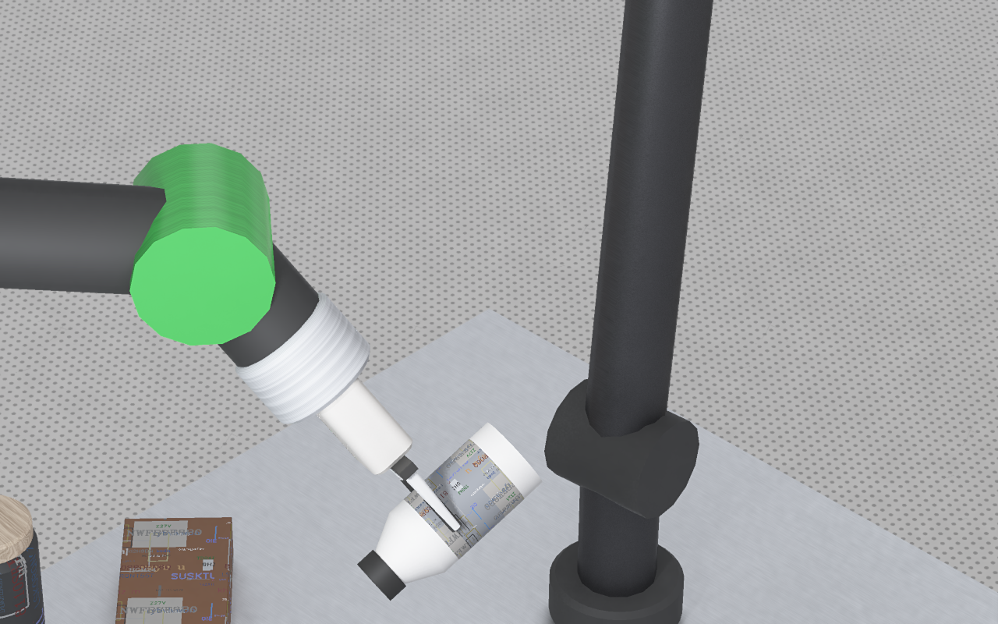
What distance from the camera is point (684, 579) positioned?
7.755 ft

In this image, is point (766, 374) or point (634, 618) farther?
point (766, 374)

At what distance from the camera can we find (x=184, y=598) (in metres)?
2.284

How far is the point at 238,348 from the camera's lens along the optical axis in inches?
75.99

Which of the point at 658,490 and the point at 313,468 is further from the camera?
the point at 313,468

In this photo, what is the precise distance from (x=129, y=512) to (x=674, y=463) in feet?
5.576

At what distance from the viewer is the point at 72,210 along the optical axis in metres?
1.881

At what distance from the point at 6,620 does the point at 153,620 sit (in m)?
0.114

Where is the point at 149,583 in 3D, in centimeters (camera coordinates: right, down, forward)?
(-24.3, 18.8, 229.7)

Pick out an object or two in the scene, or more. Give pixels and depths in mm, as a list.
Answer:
- bottle (468, 494): 1979 mm

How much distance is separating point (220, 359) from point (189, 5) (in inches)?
34.75

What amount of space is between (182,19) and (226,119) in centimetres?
28.7

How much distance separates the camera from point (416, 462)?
2.473 meters

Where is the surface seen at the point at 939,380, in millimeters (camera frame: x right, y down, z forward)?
(543, 84, 4071)

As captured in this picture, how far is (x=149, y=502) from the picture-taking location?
3856 mm

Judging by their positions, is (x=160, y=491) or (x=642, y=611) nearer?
(x=642, y=611)

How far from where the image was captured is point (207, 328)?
6.277ft

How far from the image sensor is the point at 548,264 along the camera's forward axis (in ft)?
14.012
